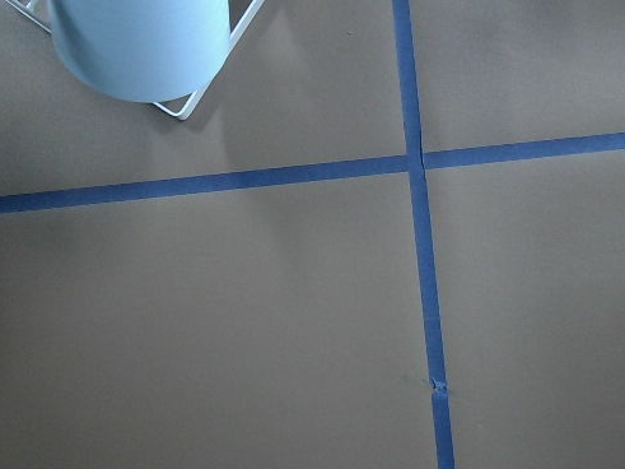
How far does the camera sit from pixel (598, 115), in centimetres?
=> Close to 34.1 centimetres.
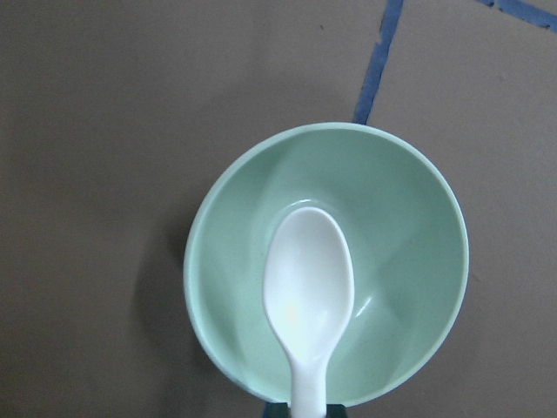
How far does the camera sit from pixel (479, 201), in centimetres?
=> Close to 25.4 centimetres.
